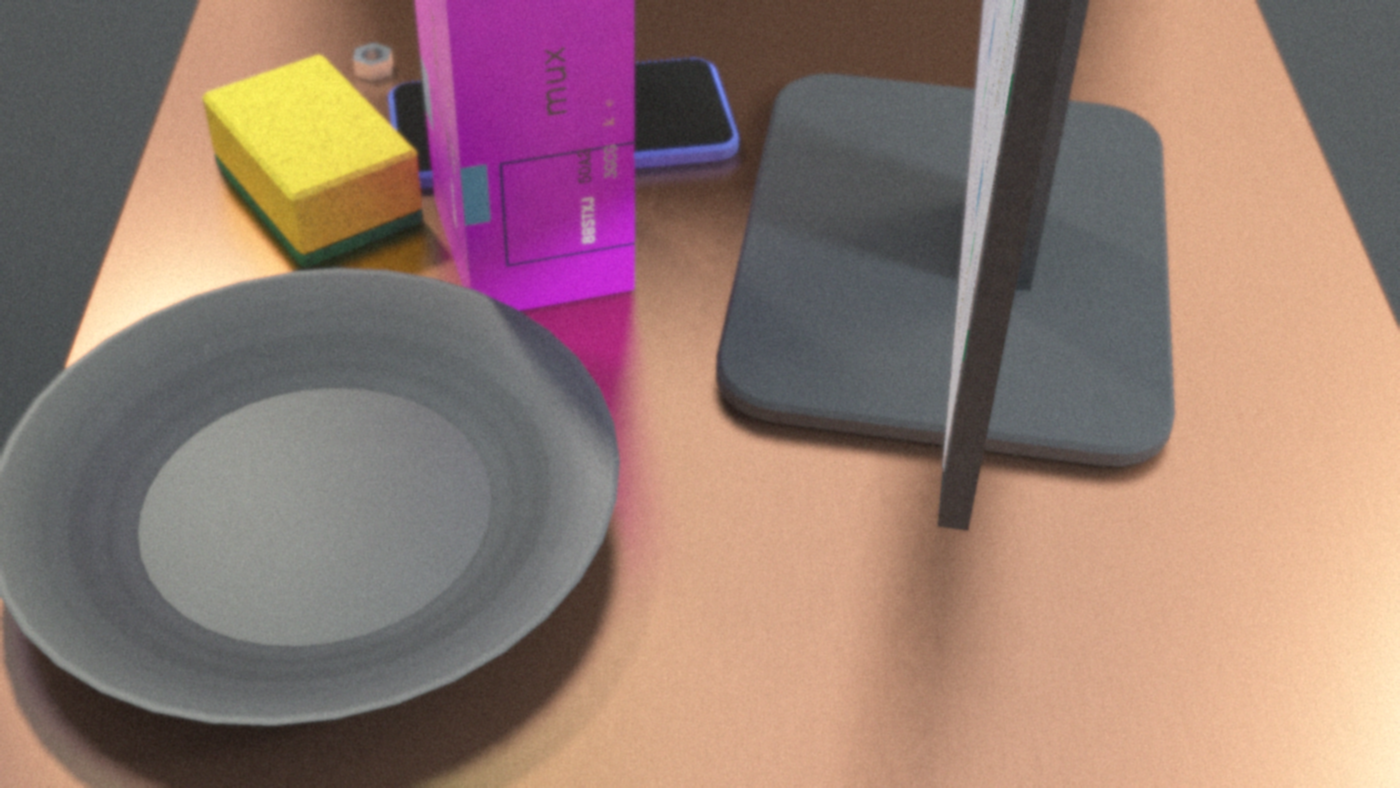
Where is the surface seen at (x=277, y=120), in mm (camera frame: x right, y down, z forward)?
(-171, -111, 716)

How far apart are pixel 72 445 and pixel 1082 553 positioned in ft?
1.147

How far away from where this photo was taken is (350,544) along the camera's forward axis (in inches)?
23.48

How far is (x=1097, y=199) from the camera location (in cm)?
73.4

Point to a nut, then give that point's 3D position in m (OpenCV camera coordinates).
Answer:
[373, 61], at (-0.147, -0.150, 0.797)

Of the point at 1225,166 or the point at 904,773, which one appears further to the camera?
the point at 1225,166

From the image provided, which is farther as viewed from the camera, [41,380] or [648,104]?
[41,380]

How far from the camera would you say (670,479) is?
0.627 metres

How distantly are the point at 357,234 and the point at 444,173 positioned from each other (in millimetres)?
52

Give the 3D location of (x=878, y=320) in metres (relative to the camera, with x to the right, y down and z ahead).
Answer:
(0.068, -0.028, 0.676)

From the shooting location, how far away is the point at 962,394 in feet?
1.374

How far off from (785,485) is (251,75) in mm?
342

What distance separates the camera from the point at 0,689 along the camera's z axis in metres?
0.555

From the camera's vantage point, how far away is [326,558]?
59.2 centimetres

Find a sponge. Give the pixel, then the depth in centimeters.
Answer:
[314,159], 69.8 centimeters

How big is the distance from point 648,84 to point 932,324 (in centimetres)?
19.5

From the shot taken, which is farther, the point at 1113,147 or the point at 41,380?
the point at 41,380

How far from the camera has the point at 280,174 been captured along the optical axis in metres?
0.690

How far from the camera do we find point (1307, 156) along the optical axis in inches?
30.58
